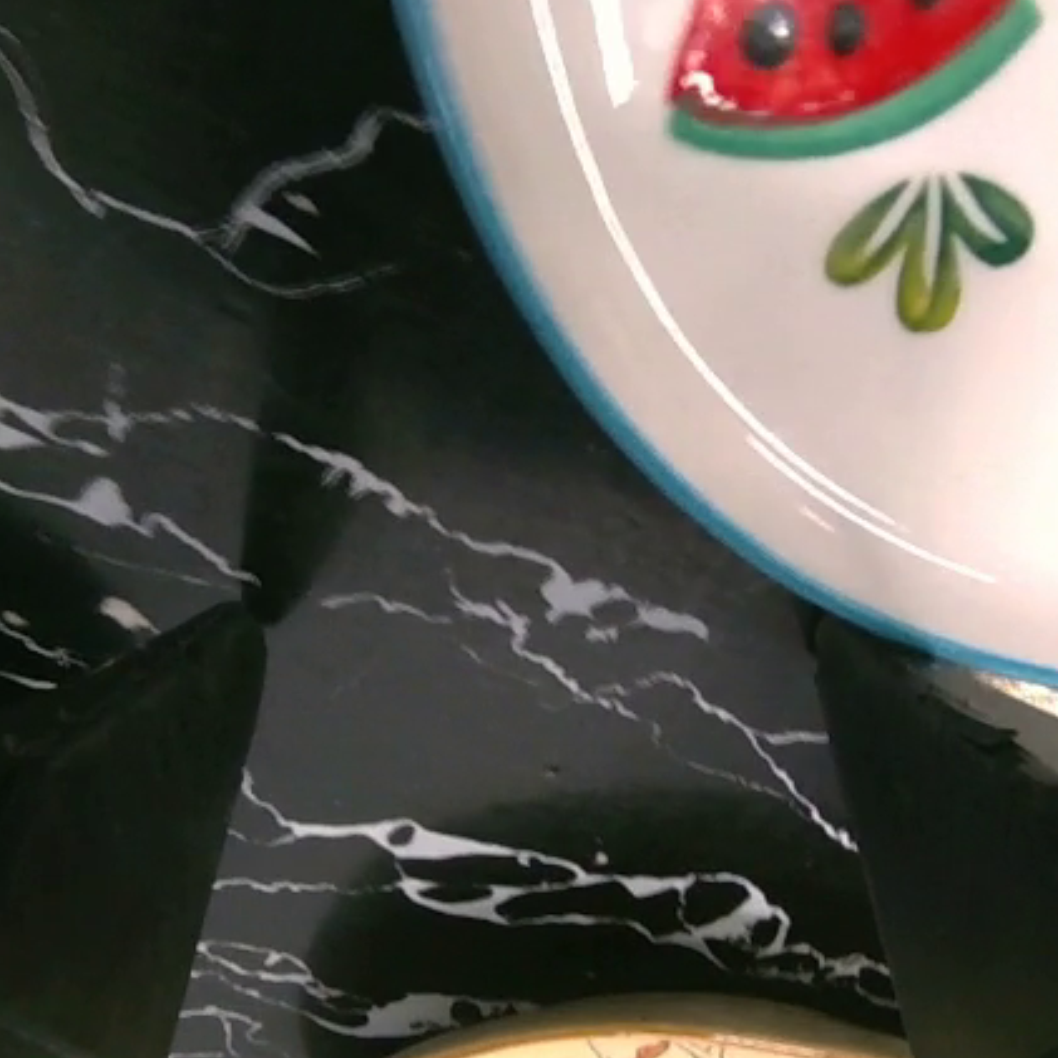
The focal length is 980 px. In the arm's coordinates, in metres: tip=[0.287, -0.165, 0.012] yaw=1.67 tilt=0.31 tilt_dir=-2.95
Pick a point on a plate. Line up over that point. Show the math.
Plate: at (918, 214)
Spot straight below the gripper: (544, 616)
Gap right in the picture ~ 0.041 m
Gap up in the picture ~ 0.066 m
Picture right, in the arm's axes = (cos(yaw), sin(yaw)) = (cos(1.67), sin(1.67)) = (-0.099, 0.995)
Picture up, in the arm's axes = (-sin(yaw), cos(yaw)) = (-0.995, -0.099)
Move = gap right * picture right + gap up * picture up = 0.041 * (-0.099, 0.995) + 0.066 * (-0.995, -0.099) = (-0.070, 0.034) m
New position = tip + move = (0.287, -0.165) + (-0.070, 0.034) = (0.217, -0.131) m
Length of the move = sqrt((-0.070)**2 + 0.034**2) = 0.078 m
Lined up before moving (within 0.02 m)? 0.078 >= 0.02, so no
